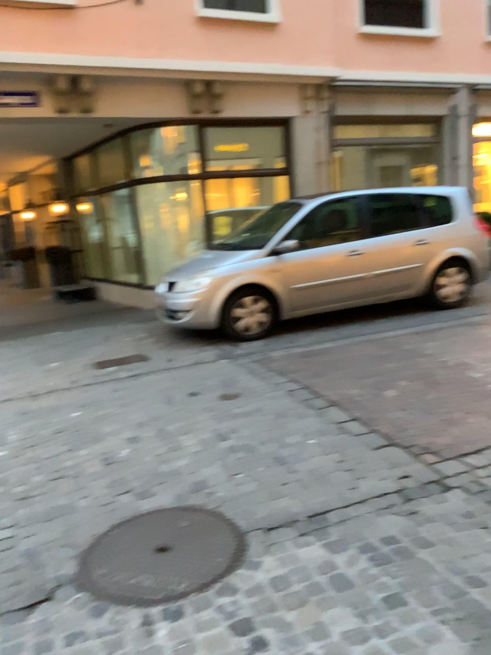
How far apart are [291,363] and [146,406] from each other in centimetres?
143

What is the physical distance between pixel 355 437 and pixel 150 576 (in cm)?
159

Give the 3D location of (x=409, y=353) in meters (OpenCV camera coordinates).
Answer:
(1.46, 0.29, 4.84)

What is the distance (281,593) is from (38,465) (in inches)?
72.4

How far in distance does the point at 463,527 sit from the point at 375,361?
8.10 ft

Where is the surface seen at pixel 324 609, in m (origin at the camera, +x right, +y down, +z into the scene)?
(0.28, 1.01, 1.92)

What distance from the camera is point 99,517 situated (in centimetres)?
268

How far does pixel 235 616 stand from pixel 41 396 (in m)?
3.15

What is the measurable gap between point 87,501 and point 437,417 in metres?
2.19

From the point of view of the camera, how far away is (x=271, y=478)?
9.56ft

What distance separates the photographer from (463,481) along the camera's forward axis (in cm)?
274

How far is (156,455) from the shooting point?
3277 millimetres

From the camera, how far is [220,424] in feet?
12.0

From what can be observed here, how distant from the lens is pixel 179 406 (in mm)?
4062

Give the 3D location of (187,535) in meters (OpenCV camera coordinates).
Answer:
(-0.26, 0.97, 2.48)

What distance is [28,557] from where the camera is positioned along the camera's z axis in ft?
7.83

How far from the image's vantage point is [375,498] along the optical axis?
265 centimetres

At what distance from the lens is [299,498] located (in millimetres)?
2701
